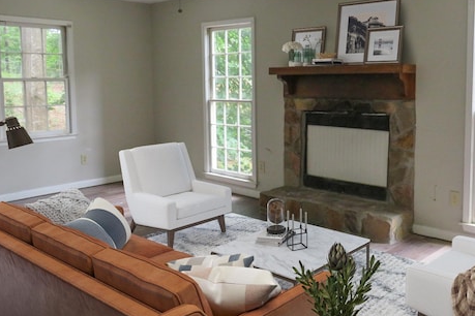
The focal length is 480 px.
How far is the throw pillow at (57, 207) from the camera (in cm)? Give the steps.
Endpoints: (31, 209), (83, 193)
True span ≈ 31.9 cm
Apparent span = √((83 - 31)² + (209 - 193)²) = 54 px
Depth = focal length × true span / apparent span = 480 × 31.9 / 54 = 283.6 cm
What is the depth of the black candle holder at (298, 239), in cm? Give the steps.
Endpoints: (300, 223), (300, 249)
True span ≈ 17.5 cm
Apparent span = 249 - 223 = 26 px
Depth = focal length × true span / apparent span = 480 × 17.5 / 26 = 323.1 cm
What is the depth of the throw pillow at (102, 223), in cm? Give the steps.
Endpoints: (67, 223), (122, 248)
True span ≈ 33.9 cm
Apparent span = √((122 - 67)² + (248 - 223)²) = 60 px
Depth = focal length × true span / apparent span = 480 × 33.9 / 60 = 271.2 cm
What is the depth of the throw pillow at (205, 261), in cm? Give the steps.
Endpoints: (168, 265), (253, 259)
True span ≈ 35.8 cm
Apparent span = √((253 - 168)² + (265 - 259)²) = 85 px
Depth = focal length × true span / apparent span = 480 × 35.8 / 85 = 202.2 cm
